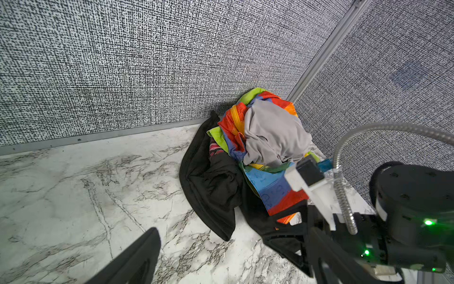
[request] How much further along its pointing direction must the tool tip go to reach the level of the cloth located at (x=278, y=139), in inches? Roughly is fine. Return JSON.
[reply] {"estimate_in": 11}
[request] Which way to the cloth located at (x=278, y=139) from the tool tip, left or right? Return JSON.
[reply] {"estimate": "right"}
